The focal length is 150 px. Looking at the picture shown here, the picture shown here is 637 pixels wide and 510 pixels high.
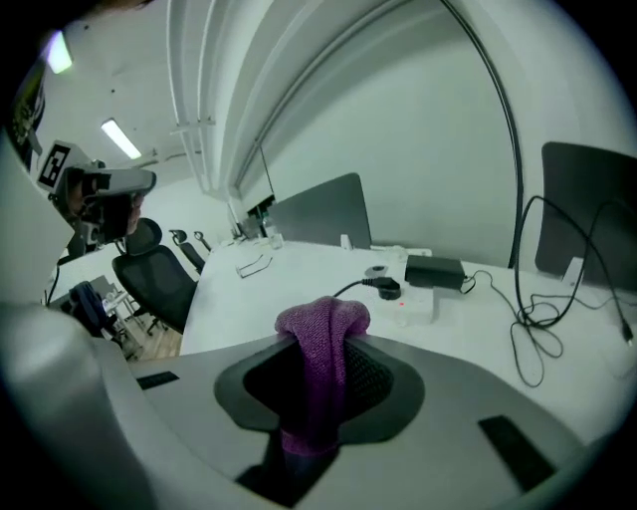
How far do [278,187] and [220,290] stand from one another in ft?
3.868

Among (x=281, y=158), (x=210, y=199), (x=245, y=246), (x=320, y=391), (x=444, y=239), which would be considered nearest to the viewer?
(x=320, y=391)

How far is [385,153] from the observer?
0.538 meters

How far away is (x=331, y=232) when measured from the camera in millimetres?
589

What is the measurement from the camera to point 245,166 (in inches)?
72.14

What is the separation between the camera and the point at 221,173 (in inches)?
87.39

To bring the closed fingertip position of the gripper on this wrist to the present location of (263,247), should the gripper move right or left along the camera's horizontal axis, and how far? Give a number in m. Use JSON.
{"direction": "left", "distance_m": 0.405}

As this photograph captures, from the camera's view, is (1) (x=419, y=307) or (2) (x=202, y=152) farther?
(2) (x=202, y=152)

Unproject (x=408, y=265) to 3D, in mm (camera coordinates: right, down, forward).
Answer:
(136, 18, 217)

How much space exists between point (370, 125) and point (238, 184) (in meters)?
2.823

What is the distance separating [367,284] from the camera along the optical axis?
0.239 metres

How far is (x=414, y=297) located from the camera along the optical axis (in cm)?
20.6

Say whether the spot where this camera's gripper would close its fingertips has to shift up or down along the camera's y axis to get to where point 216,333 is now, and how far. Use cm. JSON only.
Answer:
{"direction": "down", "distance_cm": 12.6}

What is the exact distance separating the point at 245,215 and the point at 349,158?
2.722 m

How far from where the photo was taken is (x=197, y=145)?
97.60 inches

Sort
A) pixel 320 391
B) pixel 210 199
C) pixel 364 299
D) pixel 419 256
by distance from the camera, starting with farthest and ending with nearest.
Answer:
pixel 210 199 > pixel 364 299 > pixel 419 256 > pixel 320 391

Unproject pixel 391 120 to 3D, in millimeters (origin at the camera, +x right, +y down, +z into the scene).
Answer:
(275, -529, 445)

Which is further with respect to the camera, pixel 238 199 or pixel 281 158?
pixel 238 199

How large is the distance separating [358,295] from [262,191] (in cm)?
186.1

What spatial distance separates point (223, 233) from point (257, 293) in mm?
3495

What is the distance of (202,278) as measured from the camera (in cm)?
71.4

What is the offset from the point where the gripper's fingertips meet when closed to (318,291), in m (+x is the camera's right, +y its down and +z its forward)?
(0.000, 0.035, 0.240)

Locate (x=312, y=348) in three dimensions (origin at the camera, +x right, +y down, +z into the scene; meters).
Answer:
(-0.006, 0.060, 0.086)

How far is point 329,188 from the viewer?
49.4 centimetres

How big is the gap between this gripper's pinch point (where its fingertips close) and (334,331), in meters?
0.021

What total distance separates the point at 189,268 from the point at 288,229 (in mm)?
3288
